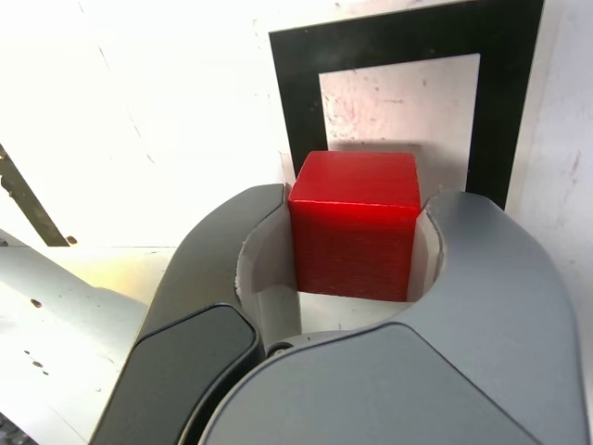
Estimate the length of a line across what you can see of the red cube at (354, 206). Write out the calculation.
Real size ≈ 5.5 cm
Endpoints: (346, 296), (359, 151)
Apparent size = √((359 - 346)² + (296 - 151)²) = 146 px
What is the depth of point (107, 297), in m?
0.276
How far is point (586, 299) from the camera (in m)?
0.188
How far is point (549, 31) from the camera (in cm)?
12.6
